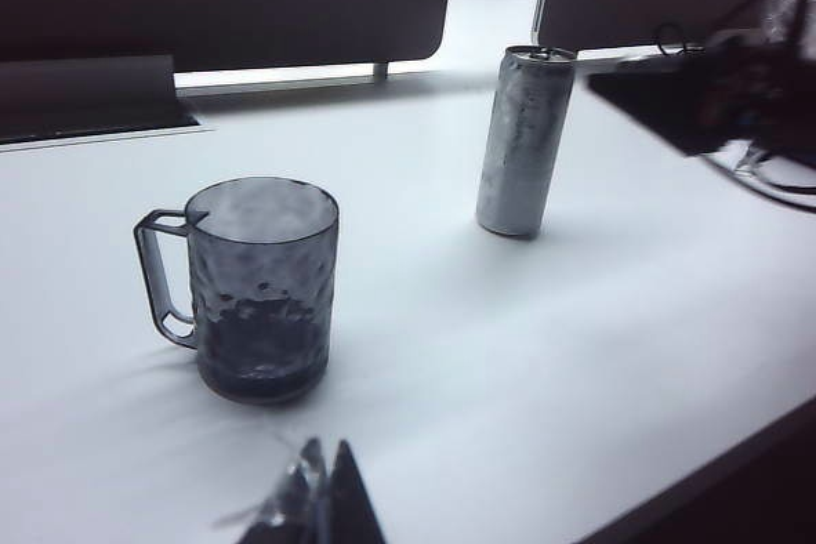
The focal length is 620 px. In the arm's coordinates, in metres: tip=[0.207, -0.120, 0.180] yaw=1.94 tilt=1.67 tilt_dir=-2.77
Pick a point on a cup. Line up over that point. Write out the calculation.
Cup: pixel (238, 227)
Where the gripper would land: below the picture
Gap right in the picture ≈ -0.072 m
Gap up in the picture ≈ 0.242 m
Picture right, in the arm's axes = (cos(yaw), sin(yaw)) = (cos(1.94), sin(1.94)) = (-0.361, 0.933)
Picture up, in the arm's axes = (-sin(yaw), cos(yaw)) = (-0.933, -0.361)
Move = gap right * picture right + gap up * picture up = -0.072 * (-0.361, 0.933) + 0.242 * (-0.933, -0.361) = (-0.200, -0.155) m
Target = tip + move = (0.207, -0.120) + (-0.200, -0.155) = (0.007, -0.275) m
Distance to move = sqrt((-0.200)^2 + (-0.155)^2) = 0.253 m
Lined up before moving (within 0.02 m)? 0.253 >= 0.02, so no
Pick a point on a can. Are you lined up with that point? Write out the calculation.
Can: pixel (535, 82)
Where the gripper would land: below the picture
Gap right in the picture ≈ 0.114 m
Gap up in the picture ≈ 0.387 m
Picture right, in the arm's axes = (cos(yaw), sin(yaw)) = (cos(1.94), sin(1.94)) = (-0.361, 0.933)
Picture up, in the arm's axes = (-sin(yaw), cos(yaw)) = (-0.933, -0.361)
Move = gap right * picture right + gap up * picture up = 0.114 * (-0.361, 0.933) + 0.387 * (-0.933, -0.361) = (-0.402, -0.033) m
Target = tip + move = (0.207, -0.120) + (-0.402, -0.033) = (-0.195, -0.153) m
Distance to move = sqrt((-0.402)^2 + (-0.033)^2) = 0.403 m
Lined up (within 0.02 m)? 0.403 >= 0.02, so no
